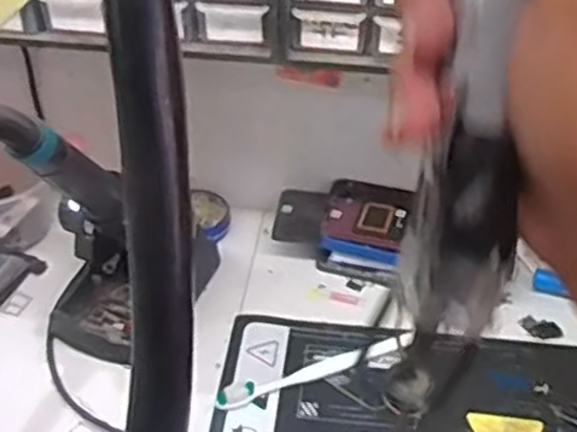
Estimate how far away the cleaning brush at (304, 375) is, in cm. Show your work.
Edge pixels: (215, 403), (412, 335)
Real size across the line of sight ≈ 17.0 cm
Size in pixels = sqrt((412 - 215)^2 + (403 - 335)^2) = 208 px
Focal length ≈ 810 px
Distance from the camera = focal length * real size / size in pixels = 810 * 17.0 / 208 = 66.2 cm
